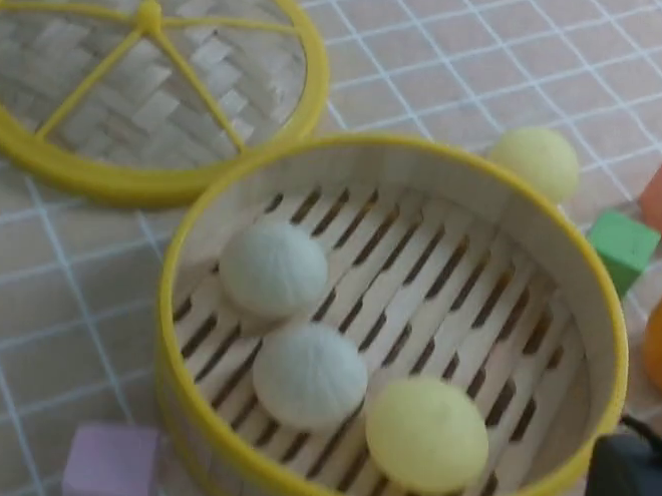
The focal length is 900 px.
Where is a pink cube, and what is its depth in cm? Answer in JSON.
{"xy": [111, 468], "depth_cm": 37.9}
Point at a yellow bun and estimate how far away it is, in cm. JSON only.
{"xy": [423, 428], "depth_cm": 38.1}
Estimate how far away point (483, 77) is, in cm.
61.0
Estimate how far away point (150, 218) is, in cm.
50.0
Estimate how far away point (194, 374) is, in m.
0.419
